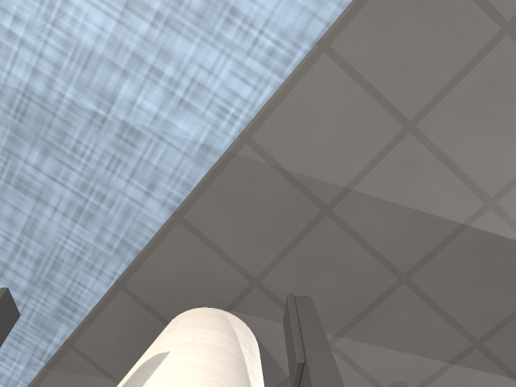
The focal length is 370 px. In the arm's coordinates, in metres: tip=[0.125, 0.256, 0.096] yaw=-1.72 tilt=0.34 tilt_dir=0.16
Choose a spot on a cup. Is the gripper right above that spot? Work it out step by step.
Cup: at (194, 373)
Where the gripper would land: (206, 219)
Error right in the image ~ 0.008 m (as if seen from straight overhead; perspective puts the point's pixel left of the landing spot)
Error up in the image ~ -0.046 m
Image right, in the arm's axes = (cos(yaw), sin(yaw)) = (cos(-1.72), sin(-1.72)) = (-0.149, -0.989)
Image up, in the arm's axes = (-sin(yaw), cos(yaw)) = (0.989, -0.149)
Move = error right * image right + error up * image up = 0.008 * (-0.149, -0.989) + (-0.046) * (0.989, -0.149) = (-0.047, -0.001) m
New position = tip + move = (0.125, 0.256) + (-0.047, -0.001) = (0.078, 0.255) m
Length of the move = sqrt((-0.047)**2 + (-0.001)**2) = 0.047 m
Lined up (within 0.02 m)? 0.047 >= 0.02, so no
